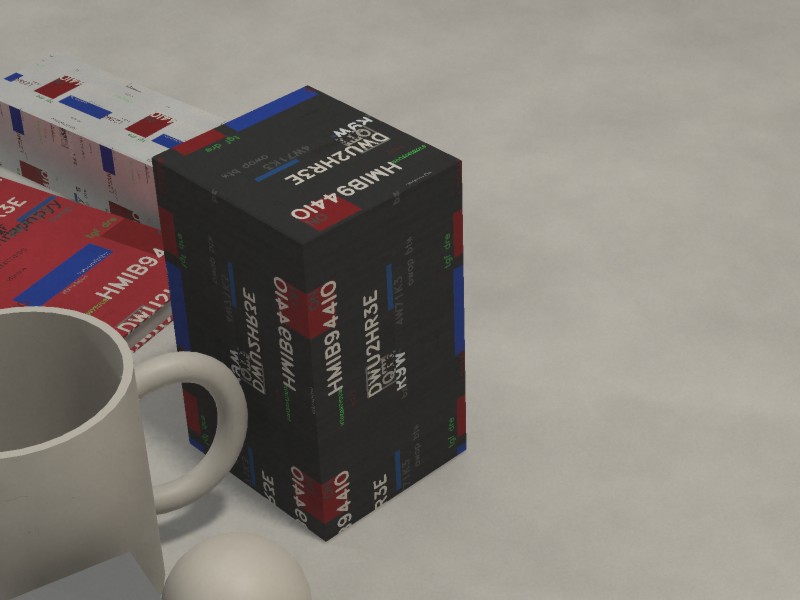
> Estimate how far the mug at [100, 462] lies from the box at [321, 300] in the physical scene.
A: 8.3cm
B: 17.6cm
A: 8.3cm
> Estimate depth: the spot at pixel [421, 550].
A: 13.0cm
B: 21.5cm
C: 35.6cm
D: 58.8cm
D: 58.8cm
> which is nearer, the mug at [100, 462] or the spot at pixel [460, 151]
A: the mug at [100, 462]
B: the spot at pixel [460, 151]
A: the mug at [100, 462]
> Please verify whether the lens is less than 30cm from the box at [321, 300].
A: Yes
B: No
B: No
> which is deeper the spot at pixel [401, 212] or the spot at pixel [472, 235]
A: the spot at pixel [401, 212]
B: the spot at pixel [472, 235]
B: the spot at pixel [472, 235]
